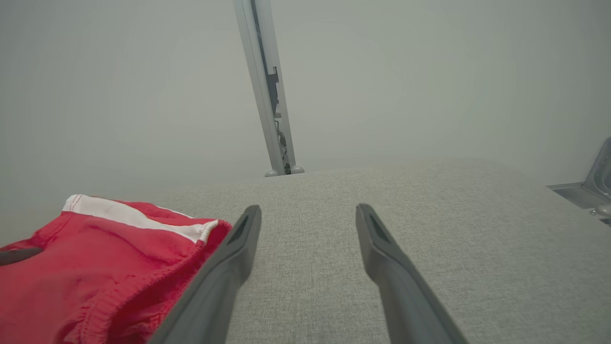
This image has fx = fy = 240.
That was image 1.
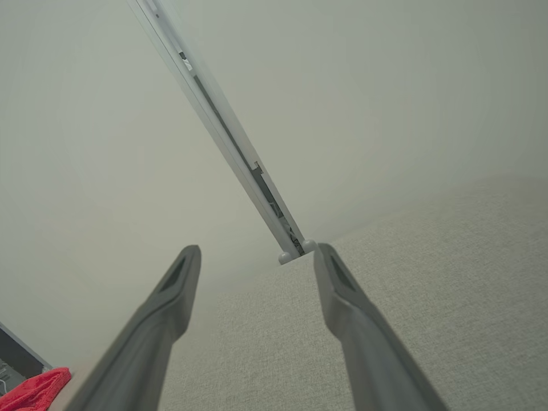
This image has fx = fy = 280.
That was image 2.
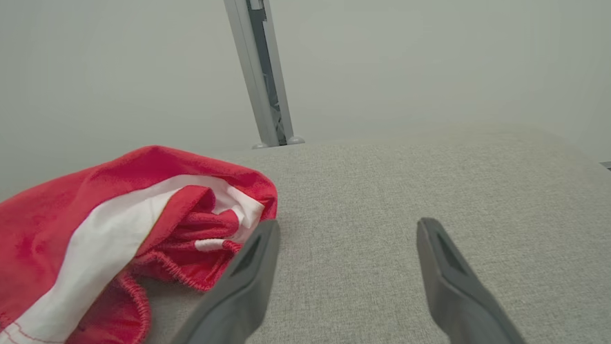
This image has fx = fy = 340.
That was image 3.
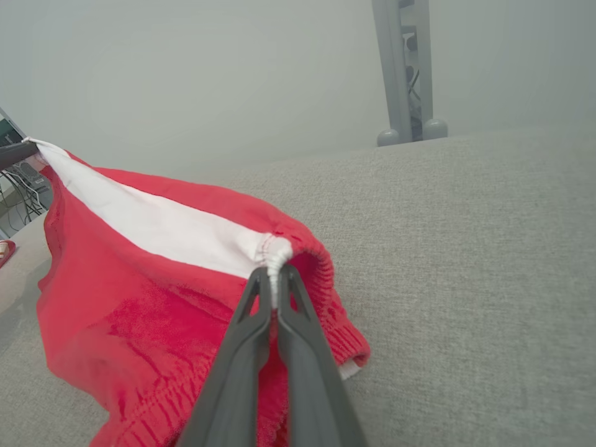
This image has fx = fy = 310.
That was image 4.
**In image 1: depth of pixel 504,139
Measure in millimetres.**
641

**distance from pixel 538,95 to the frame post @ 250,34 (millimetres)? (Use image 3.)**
603

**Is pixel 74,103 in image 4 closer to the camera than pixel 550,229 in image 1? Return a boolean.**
False

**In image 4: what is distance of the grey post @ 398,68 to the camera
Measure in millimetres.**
523

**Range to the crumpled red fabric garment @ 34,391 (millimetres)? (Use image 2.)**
458

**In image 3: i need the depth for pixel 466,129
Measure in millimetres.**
421

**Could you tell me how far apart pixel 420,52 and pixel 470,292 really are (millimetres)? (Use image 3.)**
664

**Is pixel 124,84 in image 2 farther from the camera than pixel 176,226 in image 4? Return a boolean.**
True

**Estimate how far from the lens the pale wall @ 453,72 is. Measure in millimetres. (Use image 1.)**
556

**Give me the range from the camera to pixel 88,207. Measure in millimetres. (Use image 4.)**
210

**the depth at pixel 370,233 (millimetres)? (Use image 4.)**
209

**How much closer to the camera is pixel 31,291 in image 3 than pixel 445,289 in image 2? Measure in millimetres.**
102

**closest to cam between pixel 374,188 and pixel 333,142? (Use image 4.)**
pixel 374,188

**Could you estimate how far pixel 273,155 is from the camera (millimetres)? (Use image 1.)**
672

